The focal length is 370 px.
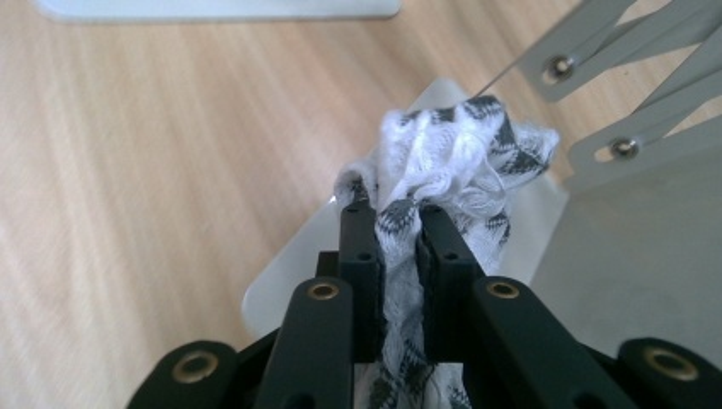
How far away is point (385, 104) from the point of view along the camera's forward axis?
15.2 centimetres

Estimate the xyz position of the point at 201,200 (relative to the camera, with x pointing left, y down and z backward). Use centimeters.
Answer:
(4.9, -0.1, -11.4)

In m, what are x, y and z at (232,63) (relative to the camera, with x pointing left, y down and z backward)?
(0.045, -0.050, -0.131)

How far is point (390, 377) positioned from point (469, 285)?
2.6 cm

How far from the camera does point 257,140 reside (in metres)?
0.126

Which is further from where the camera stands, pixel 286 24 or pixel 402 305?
pixel 286 24

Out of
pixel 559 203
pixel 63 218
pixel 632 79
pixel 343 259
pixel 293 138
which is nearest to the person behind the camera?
pixel 343 259

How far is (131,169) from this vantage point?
109mm

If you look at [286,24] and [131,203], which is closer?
[131,203]

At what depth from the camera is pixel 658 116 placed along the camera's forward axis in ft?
0.438

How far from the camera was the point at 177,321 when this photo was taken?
10.2cm

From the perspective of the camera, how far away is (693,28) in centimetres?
11.6

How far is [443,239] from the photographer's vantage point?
0.272 ft

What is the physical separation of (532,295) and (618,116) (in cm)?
20.5

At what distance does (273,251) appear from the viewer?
0.117 metres

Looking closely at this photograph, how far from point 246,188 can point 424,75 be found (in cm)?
9.6

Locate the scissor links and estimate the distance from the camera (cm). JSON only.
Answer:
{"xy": [659, 111], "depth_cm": 13.2}
